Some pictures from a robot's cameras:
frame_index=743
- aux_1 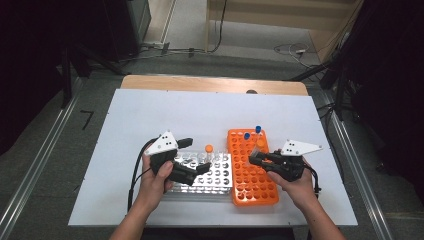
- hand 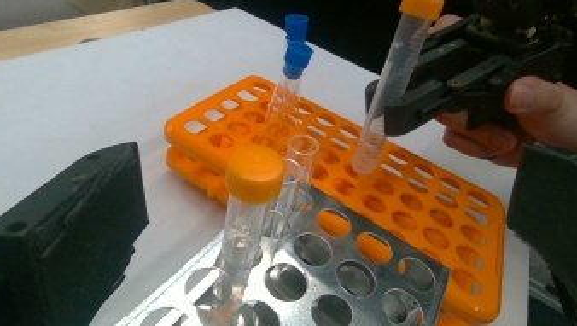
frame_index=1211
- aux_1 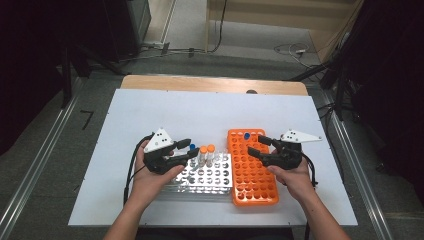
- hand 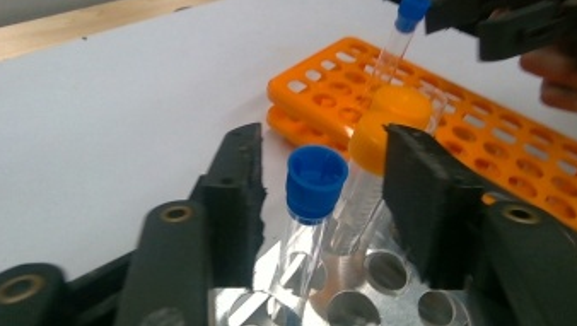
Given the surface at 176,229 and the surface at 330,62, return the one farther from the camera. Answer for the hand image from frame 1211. Of the surface at 176,229 and the surface at 330,62, the camera is farther from the surface at 330,62.
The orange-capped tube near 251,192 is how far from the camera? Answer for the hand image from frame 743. The scene depth at the orange-capped tube near 251,192 is 12.6 cm.
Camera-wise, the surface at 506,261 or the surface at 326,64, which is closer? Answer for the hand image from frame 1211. Of the surface at 506,261 and the surface at 326,64, the lower depth value goes to the surface at 506,261.
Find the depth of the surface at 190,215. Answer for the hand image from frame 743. Measured from the camera, the surface at 190,215 is 26.8 cm away.
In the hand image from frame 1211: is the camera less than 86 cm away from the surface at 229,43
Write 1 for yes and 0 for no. 1
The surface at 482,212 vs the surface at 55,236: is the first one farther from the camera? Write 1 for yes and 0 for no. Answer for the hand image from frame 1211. 0
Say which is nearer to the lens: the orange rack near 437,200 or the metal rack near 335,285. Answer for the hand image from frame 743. Depth-wise, of the orange rack near 437,200 and the metal rack near 335,285, the nearer is the metal rack.
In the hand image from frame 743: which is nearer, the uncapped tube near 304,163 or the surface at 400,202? For the uncapped tube near 304,163 versus the surface at 400,202, closer to the camera is the uncapped tube near 304,163.
